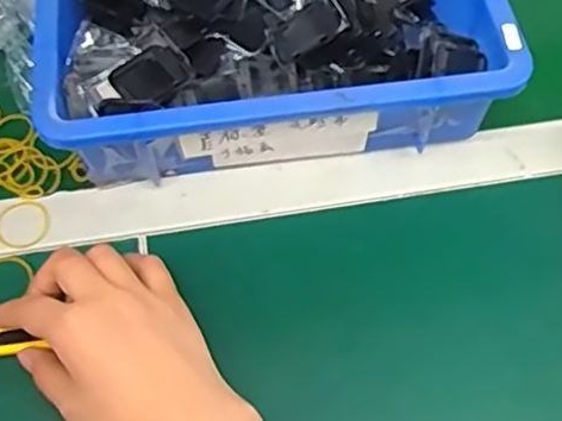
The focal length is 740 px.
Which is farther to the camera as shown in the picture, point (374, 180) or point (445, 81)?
point (374, 180)

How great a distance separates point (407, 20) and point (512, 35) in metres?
0.077

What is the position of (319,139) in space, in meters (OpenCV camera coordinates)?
(0.025, -0.045, 0.470)

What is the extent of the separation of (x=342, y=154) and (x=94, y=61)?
0.548ft

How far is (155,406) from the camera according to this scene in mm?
345

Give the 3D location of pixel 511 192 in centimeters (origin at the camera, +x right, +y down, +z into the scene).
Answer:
(14.9, -1.2, 47.9)

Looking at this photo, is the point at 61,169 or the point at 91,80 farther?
the point at 61,169

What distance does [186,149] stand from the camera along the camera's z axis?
0.459 m

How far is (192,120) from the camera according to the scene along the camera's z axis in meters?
0.415

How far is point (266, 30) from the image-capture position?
1.552 ft

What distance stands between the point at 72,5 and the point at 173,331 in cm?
24.0

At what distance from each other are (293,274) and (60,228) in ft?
0.492

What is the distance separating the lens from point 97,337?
35.8cm

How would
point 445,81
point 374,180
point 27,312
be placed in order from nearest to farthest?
point 27,312 < point 445,81 < point 374,180

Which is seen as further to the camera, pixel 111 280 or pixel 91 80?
pixel 91 80

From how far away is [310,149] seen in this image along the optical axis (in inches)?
18.90

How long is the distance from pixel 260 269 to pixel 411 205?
4.18 inches

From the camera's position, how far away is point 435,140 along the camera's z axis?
19.30 inches

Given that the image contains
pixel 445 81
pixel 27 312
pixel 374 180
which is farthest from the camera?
pixel 374 180

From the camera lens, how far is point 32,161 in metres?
0.493

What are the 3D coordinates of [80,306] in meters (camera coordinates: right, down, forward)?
(-0.100, 0.048, 0.369)

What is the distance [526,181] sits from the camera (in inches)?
19.00
